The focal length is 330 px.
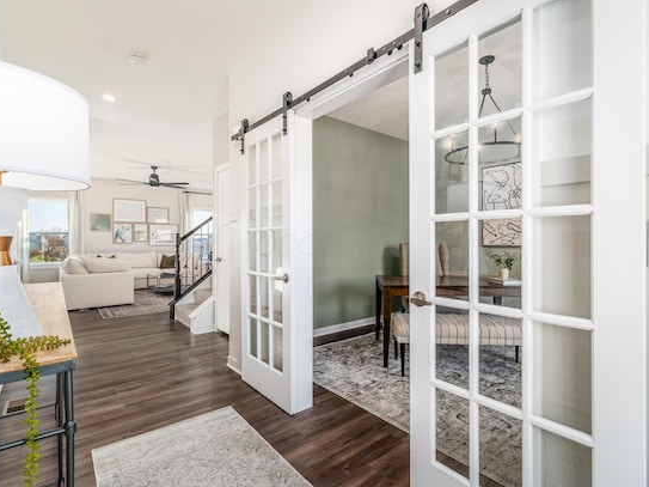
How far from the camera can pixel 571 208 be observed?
992 mm

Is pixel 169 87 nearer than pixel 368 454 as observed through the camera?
No

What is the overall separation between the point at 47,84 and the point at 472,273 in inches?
60.1

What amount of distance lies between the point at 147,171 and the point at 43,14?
18.5ft

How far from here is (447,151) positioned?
1.33 metres

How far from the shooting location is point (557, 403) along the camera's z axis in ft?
3.42

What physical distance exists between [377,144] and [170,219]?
694 centimetres

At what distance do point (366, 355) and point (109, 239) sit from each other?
776 cm

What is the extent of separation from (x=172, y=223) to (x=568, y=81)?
9.67 m

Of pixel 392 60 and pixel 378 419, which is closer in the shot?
pixel 392 60

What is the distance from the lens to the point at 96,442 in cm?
194

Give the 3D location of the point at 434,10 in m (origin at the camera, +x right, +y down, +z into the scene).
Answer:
(0.46, -0.97, 1.36)

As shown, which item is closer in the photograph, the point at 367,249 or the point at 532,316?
the point at 532,316

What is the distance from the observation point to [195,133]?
4840 mm

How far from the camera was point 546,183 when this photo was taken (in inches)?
42.2

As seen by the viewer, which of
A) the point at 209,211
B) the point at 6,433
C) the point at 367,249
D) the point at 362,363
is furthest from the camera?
the point at 209,211

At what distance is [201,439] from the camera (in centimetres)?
195

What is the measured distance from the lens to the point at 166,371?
2980mm

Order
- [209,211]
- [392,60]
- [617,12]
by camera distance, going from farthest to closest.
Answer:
1. [209,211]
2. [392,60]
3. [617,12]

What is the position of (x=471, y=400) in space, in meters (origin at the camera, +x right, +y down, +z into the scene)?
(0.56, 0.60, 1.23)

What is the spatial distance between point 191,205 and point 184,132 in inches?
198

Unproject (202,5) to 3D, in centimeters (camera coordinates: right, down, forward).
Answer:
(-79, -154, 214)

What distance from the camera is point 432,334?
135 centimetres
